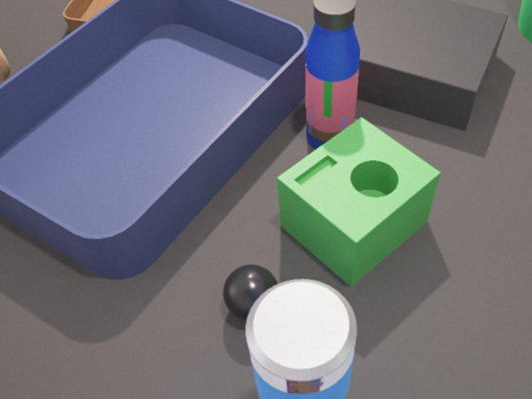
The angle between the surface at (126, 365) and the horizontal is 0 degrees.
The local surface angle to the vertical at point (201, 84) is 90 degrees.
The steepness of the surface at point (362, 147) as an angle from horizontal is 0 degrees.
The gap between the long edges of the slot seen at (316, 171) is 1 centimetre.
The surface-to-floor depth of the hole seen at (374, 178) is 3 centimetres.
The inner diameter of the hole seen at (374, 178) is 4 centimetres.
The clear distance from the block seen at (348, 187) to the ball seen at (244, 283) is 4 centimetres.
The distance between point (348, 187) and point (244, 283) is 10 centimetres.
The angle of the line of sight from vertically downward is 38 degrees.
